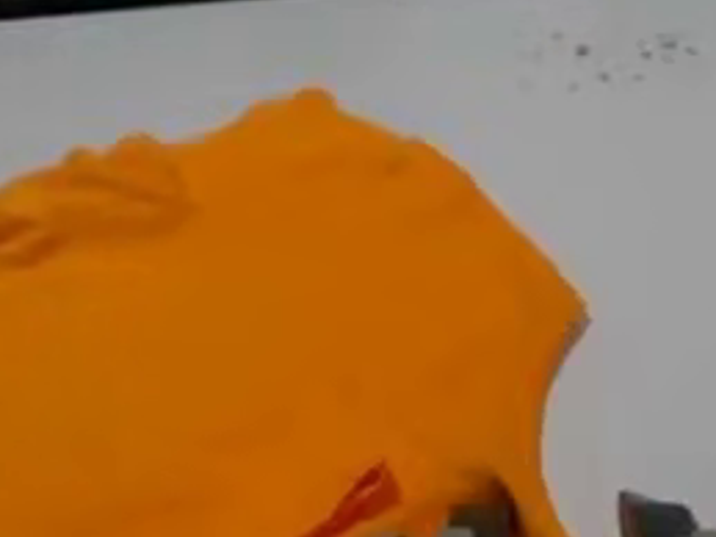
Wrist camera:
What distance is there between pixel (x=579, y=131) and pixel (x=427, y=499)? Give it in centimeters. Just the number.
26.3

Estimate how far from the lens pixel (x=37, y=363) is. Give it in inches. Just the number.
15.7

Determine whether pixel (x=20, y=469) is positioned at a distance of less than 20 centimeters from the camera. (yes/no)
No

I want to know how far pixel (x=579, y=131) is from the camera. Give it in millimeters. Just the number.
487

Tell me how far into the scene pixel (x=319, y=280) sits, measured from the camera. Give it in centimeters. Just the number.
41.2

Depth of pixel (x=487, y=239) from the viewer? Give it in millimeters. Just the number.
410

